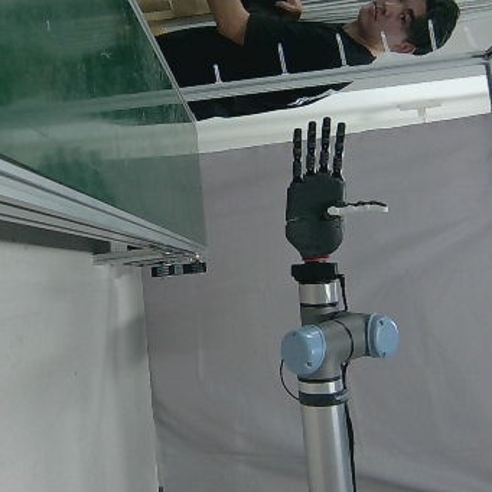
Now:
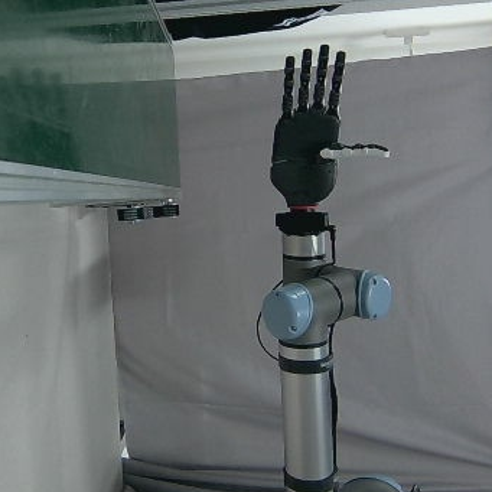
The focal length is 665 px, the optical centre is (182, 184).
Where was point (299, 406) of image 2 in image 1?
[319, 437]
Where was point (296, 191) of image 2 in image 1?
[308, 245]
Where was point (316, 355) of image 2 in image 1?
[331, 389]
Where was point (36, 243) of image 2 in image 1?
[82, 294]
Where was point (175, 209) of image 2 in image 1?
[202, 267]
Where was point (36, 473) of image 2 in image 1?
out of view
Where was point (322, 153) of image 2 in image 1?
[329, 211]
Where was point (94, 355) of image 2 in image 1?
[133, 405]
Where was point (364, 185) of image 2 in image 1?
[375, 242]
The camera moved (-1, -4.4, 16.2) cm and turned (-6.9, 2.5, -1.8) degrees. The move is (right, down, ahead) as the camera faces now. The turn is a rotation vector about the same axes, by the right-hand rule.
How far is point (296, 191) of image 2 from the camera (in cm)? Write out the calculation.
Match in image 1: (308, 245)
Lens distortion: small
Corrected for the turn = (308, 245) rotated by (6.9, -2.5, 1.8) degrees = (277, 168)
Disparity in y = 168 - 191 = -23 px
Pixels from centre = 168 - 184 = -16 px
Depth = (focal length * move down - pixels from centre * move ahead) / disparity = (665 * (-4.4) - (-16) * 16.2) / (-23) = (-2926 - (-259.2)) / (-23) = -2666.8 / (-23) = 115.9 cm
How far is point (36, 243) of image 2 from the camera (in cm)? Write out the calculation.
Match in image 1: (82, 294)
Lens distortion: small
Corrected for the turn = (82, 294) rotated by (6.9, -2.5, 1.8) degrees = (51, 210)
Disparity in y = 210 - 243 = -33 px
Pixels from centre = 210 - 184 = 26 px
Depth = (focal length * move down - pixels from centre * move ahead) / disparity = (665 * (-4.4) - 26 * 16.2) / (-33) = (-2926 - 421.2) / (-33) = -3347.2 / (-33) = 101.4 cm
